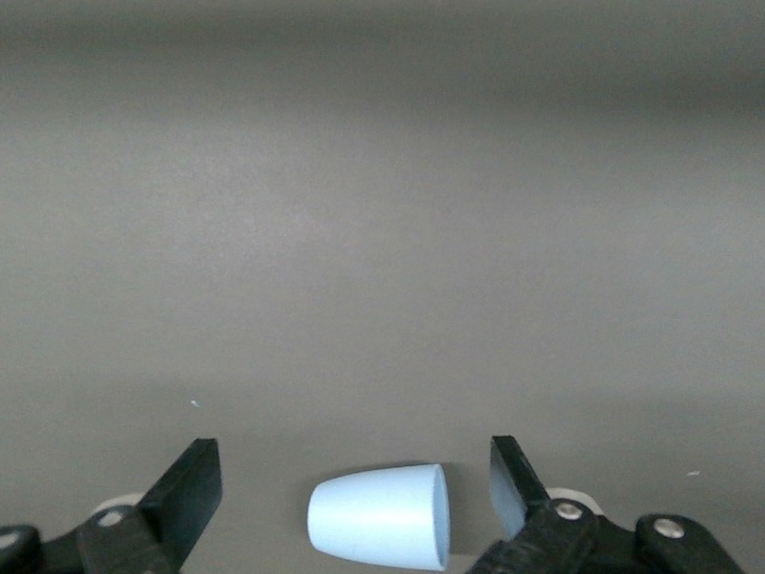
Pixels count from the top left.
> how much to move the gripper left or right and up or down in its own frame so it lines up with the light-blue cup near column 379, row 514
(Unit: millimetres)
5 millimetres right; 125 millimetres down
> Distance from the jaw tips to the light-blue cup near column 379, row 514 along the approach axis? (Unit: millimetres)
around 179 millimetres
